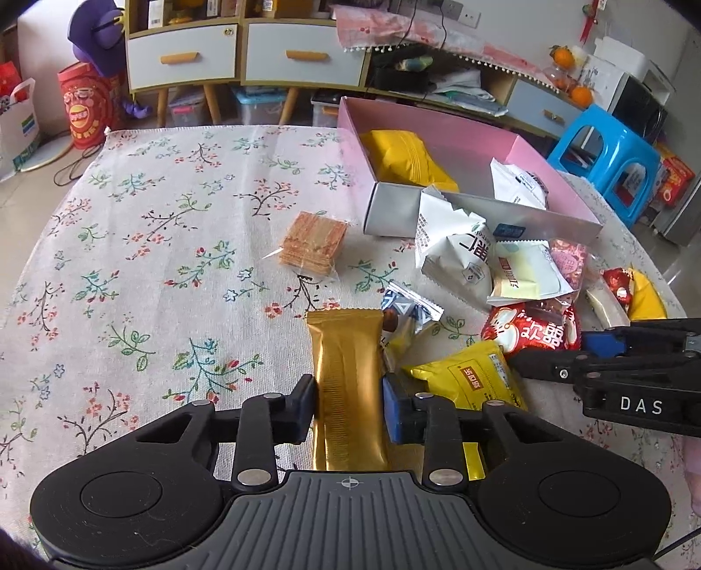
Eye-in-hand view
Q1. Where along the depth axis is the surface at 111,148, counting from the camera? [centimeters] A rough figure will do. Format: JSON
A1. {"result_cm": 28}

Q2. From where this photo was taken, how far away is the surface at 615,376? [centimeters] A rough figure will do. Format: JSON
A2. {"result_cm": 10}

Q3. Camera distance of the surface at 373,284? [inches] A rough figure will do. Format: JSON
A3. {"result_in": 9}

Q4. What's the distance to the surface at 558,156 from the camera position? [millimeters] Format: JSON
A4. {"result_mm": 1012}

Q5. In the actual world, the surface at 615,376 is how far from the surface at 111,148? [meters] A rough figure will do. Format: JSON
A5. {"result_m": 0.49}

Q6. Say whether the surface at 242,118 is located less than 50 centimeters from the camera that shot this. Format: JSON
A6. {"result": false}

